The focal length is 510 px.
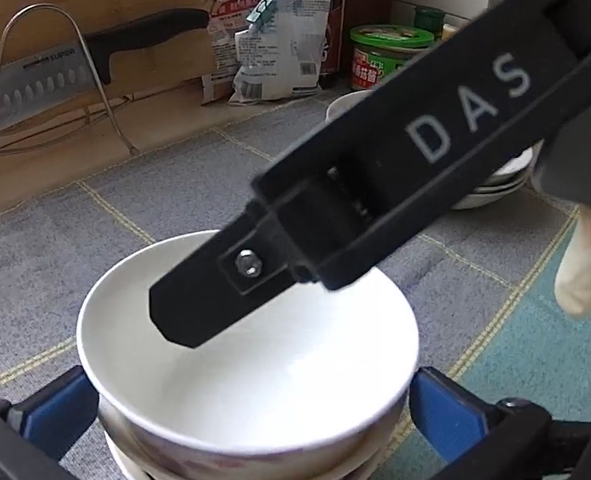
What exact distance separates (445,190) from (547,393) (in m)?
0.24

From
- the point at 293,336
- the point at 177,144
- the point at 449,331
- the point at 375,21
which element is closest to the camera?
the point at 293,336

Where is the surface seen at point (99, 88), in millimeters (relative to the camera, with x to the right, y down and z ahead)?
(-162, -128, 394)

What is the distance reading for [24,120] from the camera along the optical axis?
1.167 ft

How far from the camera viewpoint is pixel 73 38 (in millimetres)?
368

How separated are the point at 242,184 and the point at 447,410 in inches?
12.22

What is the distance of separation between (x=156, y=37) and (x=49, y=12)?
0.326 feet

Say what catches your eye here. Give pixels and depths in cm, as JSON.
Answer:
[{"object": "plain white bowl", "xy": [262, 372], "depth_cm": 17.2}]

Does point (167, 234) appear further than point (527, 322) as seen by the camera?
Yes

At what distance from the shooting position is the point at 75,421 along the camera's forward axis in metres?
0.11

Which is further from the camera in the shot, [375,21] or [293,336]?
[375,21]

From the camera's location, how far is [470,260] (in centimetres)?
34.2

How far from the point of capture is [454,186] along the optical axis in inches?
2.63

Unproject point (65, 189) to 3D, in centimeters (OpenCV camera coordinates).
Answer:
(-18.3, -4.1, 38.0)

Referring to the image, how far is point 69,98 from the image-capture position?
1.243 feet

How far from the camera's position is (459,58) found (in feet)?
0.21

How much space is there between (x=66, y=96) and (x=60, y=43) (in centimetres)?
4.5

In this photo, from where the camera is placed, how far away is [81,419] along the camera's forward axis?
0.12 metres
